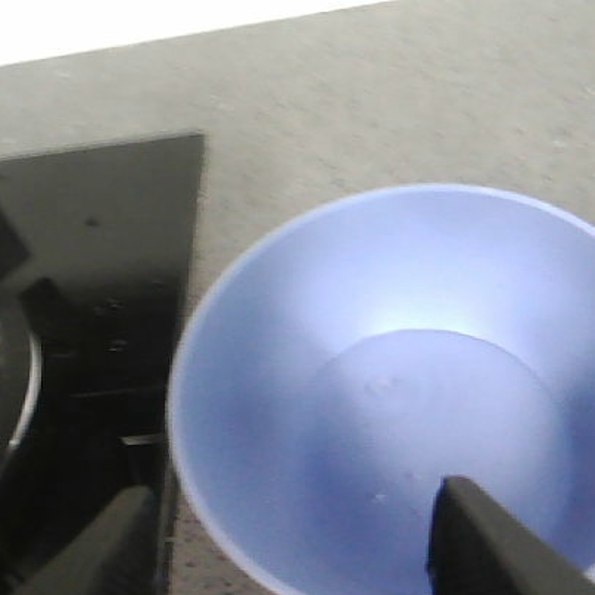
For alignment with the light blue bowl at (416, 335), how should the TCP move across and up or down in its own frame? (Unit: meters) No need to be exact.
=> Right by 0.05 meters, then down by 0.03 meters
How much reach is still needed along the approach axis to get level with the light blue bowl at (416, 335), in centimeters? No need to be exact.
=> 17 centimeters
